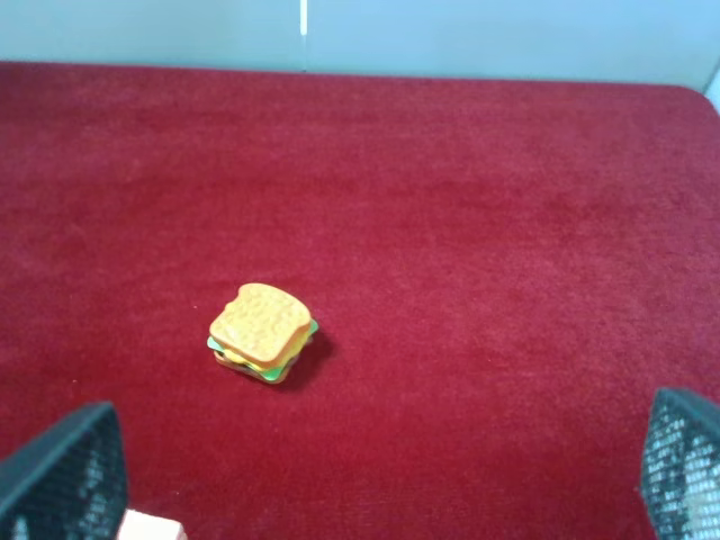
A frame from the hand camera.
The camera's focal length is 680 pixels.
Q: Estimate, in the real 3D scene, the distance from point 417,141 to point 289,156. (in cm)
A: 11.5cm
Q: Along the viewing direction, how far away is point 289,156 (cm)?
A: 57.6cm
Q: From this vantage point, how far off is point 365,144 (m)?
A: 0.592m
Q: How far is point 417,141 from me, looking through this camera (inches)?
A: 23.6in
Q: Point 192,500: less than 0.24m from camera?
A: no
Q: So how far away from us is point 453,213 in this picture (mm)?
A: 539mm
